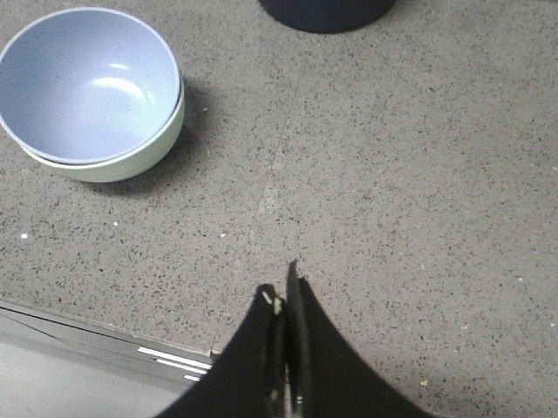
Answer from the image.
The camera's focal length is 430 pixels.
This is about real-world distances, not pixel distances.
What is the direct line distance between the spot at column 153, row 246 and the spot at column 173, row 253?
The segment joining the spot at column 153, row 246 and the spot at column 173, row 253 has a length of 17 mm.
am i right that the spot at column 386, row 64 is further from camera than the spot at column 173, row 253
yes
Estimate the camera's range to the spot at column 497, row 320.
The range from the camera to the spot at column 497, row 320 is 292 mm.
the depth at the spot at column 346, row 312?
The camera is separated from the spot at column 346, row 312 by 300 mm.
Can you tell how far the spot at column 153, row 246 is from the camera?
The distance between the lens and the spot at column 153, row 246 is 333 mm.
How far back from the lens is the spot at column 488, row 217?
The distance from the camera to the spot at column 488, row 217 is 330 mm.
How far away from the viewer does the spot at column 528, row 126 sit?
The camera is separated from the spot at column 528, row 126 by 371 mm.
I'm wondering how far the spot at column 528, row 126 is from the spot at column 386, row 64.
The straight-line distance between the spot at column 386, row 64 and the spot at column 528, row 126 is 137 mm.
